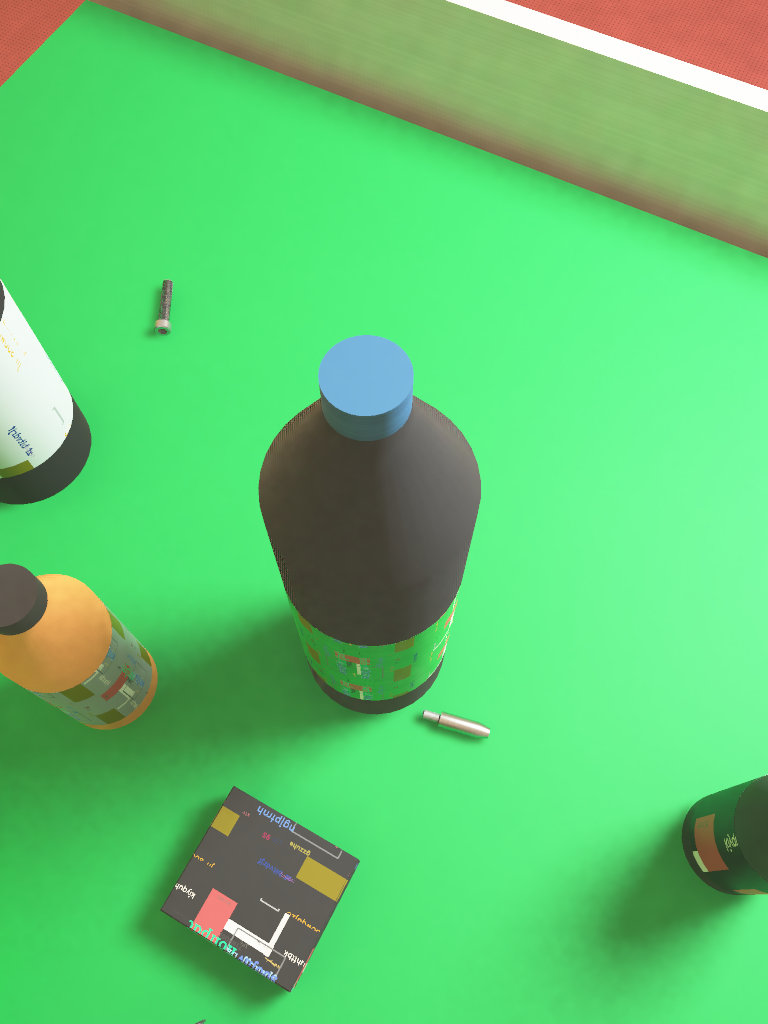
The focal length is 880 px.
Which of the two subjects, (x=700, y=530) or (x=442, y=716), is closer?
(x=442, y=716)

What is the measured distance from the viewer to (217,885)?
1.565ft

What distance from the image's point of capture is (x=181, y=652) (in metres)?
0.557

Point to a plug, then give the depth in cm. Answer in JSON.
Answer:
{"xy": [458, 724], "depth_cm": 52.9}

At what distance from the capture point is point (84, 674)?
1.452 feet

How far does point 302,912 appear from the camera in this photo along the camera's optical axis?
0.472 meters

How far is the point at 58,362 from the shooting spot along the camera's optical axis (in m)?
0.647

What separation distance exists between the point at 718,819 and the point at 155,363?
47.4 centimetres

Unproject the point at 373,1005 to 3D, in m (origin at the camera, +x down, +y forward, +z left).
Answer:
(0.268, 0.477, 0.006)

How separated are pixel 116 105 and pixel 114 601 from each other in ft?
1.473

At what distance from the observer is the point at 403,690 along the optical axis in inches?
19.50

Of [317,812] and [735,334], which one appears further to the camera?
[735,334]

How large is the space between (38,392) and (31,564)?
0.122 meters

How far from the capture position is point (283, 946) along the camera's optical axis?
0.465m

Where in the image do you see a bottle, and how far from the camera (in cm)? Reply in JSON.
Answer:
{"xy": [72, 649], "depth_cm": 42.6}

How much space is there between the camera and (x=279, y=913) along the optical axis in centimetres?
47.1

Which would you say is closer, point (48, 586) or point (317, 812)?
point (48, 586)

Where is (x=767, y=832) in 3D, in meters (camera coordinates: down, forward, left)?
(0.149, 0.410, -0.179)

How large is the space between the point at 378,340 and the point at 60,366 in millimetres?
437
